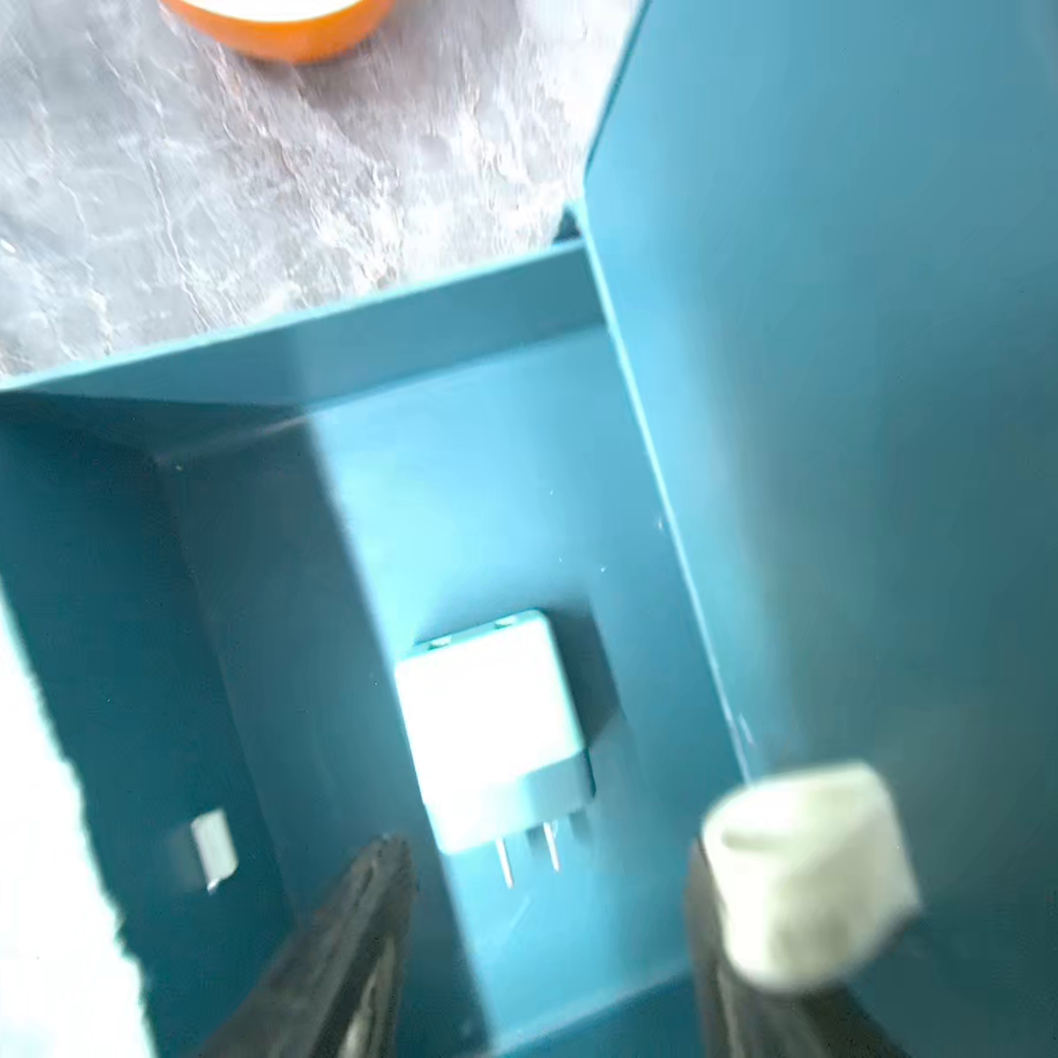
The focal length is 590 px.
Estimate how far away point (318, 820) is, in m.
0.163
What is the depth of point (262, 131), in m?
0.239
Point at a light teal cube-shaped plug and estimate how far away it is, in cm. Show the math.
Position in the image: (493, 722)
Endpoints: (416, 779), (582, 729)
Size in pixels = √((582 − 416)² + (779 − 729)²) = 173 px
Physical size ≈ 4.1 cm
Distance = focal length × physical size ÷ size in pixels = 590 × 4.1 ÷ 173 = 14.0 cm
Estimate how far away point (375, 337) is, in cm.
12.9
